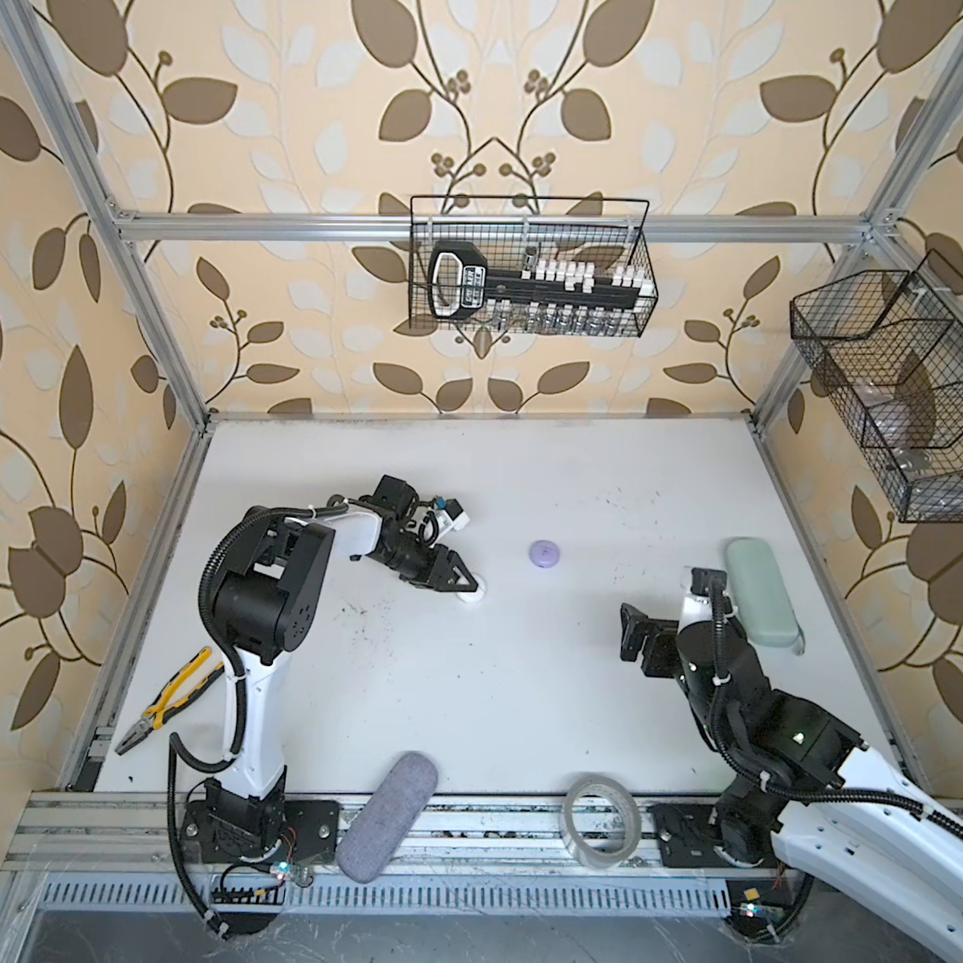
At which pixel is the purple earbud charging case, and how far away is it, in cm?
(544, 554), 100.0 cm
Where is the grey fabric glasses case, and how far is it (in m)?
(403, 792), 0.752 m
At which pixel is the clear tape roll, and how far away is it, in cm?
(587, 855), 70.9 cm
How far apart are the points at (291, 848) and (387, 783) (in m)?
0.137
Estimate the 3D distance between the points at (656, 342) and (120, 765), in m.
1.114
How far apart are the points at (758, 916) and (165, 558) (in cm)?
101.3
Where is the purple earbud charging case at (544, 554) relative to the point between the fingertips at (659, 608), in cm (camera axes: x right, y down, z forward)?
-11.8, -4.6, 20.9
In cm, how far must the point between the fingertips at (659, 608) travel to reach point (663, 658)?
10.3
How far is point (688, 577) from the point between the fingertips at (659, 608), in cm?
11.4
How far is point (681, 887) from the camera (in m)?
0.718
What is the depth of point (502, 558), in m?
1.019
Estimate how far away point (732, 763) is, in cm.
57.1
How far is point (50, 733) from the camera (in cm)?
82.7
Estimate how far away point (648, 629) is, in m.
0.706
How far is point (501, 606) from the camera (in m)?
0.959
